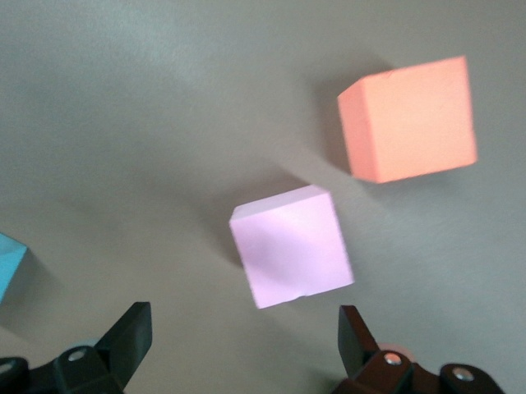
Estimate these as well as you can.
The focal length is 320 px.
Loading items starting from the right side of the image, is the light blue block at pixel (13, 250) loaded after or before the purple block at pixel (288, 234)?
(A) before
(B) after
B
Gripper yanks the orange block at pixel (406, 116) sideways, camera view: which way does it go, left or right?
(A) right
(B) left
B
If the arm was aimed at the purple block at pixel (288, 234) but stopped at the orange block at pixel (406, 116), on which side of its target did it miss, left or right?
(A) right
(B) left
A
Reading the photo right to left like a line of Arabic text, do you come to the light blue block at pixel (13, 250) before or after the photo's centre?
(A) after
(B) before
A
